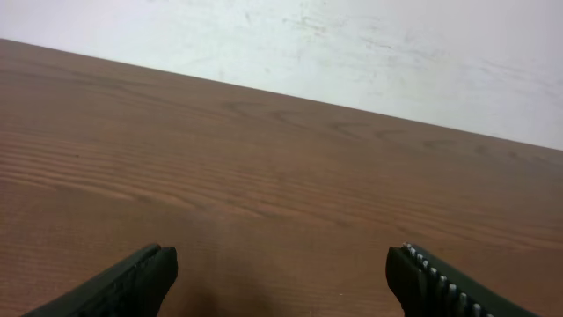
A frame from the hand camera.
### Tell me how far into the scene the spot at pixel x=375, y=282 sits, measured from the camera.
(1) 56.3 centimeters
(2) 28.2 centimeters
2

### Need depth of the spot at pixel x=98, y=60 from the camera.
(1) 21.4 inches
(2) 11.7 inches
1

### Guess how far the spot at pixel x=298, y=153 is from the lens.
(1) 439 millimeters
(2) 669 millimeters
1

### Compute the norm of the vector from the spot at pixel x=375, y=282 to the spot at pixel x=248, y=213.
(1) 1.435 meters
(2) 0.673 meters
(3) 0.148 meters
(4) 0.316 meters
3

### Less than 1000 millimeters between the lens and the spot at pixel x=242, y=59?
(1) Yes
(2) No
1

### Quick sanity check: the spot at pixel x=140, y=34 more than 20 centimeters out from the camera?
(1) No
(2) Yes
2

